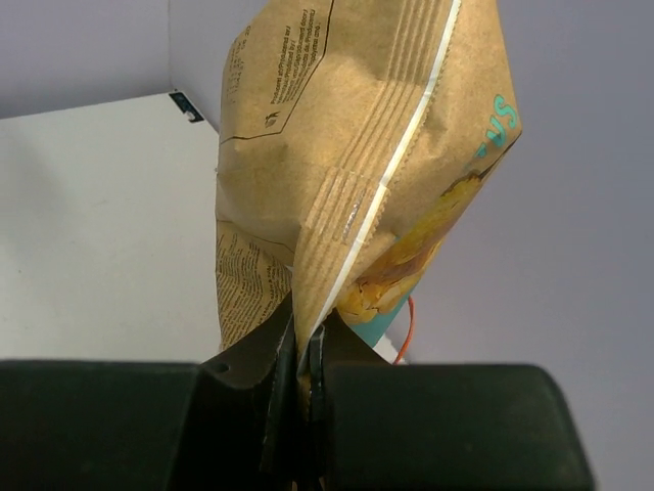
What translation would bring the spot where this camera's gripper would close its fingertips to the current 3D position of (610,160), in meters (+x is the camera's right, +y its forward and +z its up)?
(0.274, 0.224, 0.103)

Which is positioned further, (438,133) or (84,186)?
(84,186)

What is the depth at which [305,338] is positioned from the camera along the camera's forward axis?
3.74 inches

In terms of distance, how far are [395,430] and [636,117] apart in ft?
1.43

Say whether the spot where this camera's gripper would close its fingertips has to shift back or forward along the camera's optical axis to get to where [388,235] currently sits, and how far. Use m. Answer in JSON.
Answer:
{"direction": "back", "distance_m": 0.044}

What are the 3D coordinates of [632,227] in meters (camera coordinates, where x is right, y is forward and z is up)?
(0.293, 0.380, 0.023)

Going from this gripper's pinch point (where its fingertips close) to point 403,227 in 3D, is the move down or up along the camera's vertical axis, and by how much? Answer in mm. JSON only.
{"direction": "up", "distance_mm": 23}

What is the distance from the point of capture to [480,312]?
54.6 centimetres

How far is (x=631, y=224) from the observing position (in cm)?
37.9

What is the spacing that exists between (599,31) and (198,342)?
60.2cm

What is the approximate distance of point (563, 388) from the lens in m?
0.49

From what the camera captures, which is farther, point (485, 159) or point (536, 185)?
point (536, 185)

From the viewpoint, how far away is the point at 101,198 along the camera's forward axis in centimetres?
70.0

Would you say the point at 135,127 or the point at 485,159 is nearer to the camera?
the point at 485,159

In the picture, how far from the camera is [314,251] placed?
9.4 cm

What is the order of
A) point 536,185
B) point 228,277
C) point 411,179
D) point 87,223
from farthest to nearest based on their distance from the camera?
point 87,223, point 536,185, point 228,277, point 411,179

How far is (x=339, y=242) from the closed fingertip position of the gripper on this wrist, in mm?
60

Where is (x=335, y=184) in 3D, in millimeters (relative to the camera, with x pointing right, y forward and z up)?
(2, 97, 16)

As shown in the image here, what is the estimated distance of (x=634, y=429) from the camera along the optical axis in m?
0.45

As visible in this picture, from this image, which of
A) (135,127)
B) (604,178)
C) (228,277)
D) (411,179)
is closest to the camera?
(411,179)

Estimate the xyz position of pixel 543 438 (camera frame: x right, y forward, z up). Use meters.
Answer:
(0.017, 0.031, -0.014)

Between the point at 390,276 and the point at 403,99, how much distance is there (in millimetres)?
59

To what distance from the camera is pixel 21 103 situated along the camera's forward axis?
0.78 meters

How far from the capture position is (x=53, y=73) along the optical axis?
0.78 m

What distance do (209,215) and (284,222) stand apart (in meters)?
0.68

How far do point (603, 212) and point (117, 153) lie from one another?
2.609ft

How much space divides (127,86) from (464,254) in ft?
2.68
